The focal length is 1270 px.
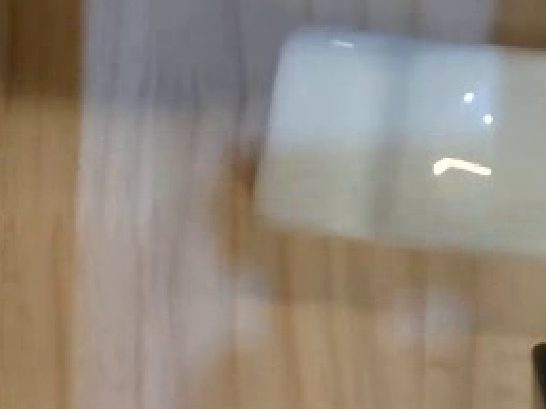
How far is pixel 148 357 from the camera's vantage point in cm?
28.3

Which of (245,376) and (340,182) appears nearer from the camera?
(340,182)

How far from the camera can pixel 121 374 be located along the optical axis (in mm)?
285

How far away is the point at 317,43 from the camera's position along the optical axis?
0.254 m

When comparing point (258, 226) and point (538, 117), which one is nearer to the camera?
point (538, 117)

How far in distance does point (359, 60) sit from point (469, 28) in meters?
0.031

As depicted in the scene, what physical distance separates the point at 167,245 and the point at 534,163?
8.5 centimetres

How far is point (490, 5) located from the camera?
0.872 feet

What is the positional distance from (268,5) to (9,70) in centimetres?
6.1

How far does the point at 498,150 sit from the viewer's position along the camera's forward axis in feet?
0.799

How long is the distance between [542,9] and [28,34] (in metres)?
0.114

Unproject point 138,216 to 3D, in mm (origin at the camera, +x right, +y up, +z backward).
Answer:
(-29, -3, -284)

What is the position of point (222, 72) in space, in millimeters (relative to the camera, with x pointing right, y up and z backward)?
(-11, 29, -279)

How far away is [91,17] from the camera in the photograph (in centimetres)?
28.6

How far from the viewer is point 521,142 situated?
0.242m

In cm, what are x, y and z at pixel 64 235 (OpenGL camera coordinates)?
(-4.6, -0.7, -28.8)

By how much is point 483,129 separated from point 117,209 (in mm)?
86

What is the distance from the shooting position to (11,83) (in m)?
0.291

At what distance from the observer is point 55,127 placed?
289 mm

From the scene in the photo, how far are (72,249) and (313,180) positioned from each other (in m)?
0.064

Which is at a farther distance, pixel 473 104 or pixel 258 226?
pixel 258 226
